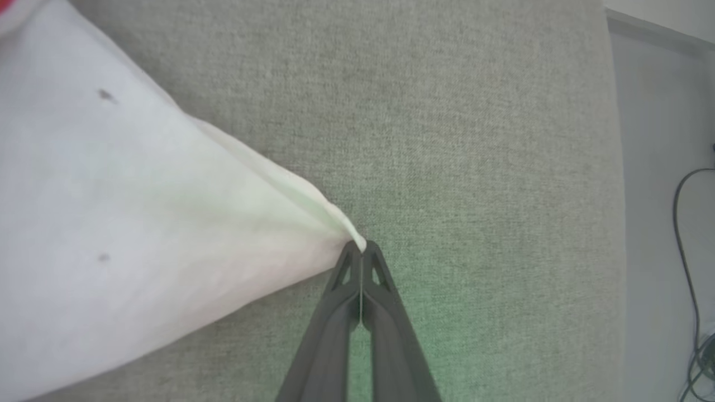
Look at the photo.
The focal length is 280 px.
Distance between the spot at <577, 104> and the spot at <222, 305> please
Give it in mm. 196mm.
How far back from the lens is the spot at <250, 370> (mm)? 97mm.
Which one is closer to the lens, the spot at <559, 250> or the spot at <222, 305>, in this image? The spot at <222, 305>.
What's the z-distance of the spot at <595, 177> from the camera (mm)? 145mm.
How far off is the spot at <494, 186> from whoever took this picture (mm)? 130mm.
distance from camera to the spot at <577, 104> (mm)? 146mm.
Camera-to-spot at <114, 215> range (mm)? 81mm.
